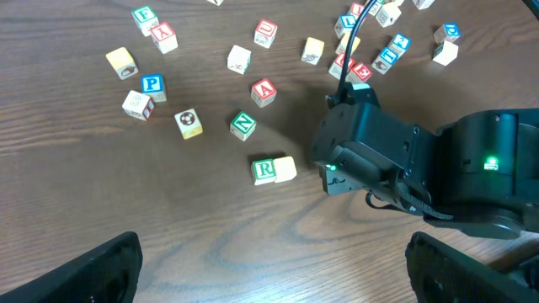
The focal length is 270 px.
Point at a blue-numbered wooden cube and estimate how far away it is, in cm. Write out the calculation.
Location: (152, 82)
Opposite edges: (154, 74), (154, 100)
Span in pixels = 100 - 74 = 26 px
Real span ~ 3.8 cm
Depth = focal length * real span / span in pixels = 270 * 3.8 / 26 = 39.5 cm
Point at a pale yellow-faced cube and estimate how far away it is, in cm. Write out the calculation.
Location: (119, 57)
Opposite edges: (113, 67), (132, 58)
Span in pixels = sqrt((132 - 113)**2 + (67 - 58)**2) = 21 px
Real span ~ 3.1 cm
Depth = focal length * real span / span in pixels = 270 * 3.1 / 21 = 39.9 cm
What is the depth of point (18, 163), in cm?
36.7
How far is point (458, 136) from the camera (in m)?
0.213
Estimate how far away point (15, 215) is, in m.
0.349
